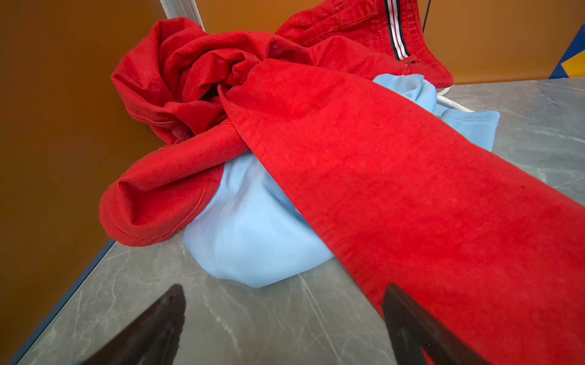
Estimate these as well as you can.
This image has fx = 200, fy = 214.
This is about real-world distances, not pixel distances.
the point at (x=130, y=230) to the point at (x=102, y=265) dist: 0.088 m
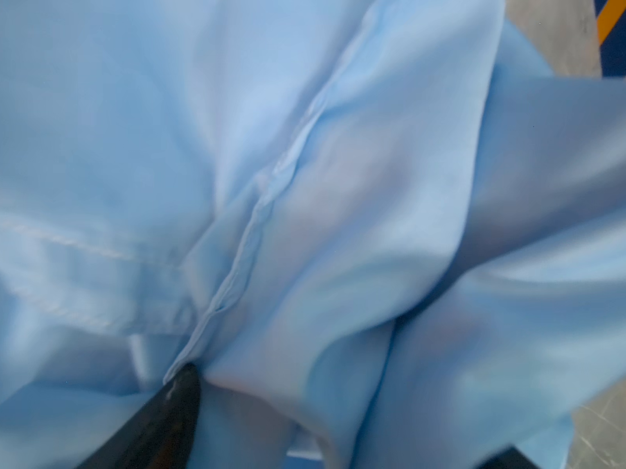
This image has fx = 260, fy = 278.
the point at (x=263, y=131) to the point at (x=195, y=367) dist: 0.083 m
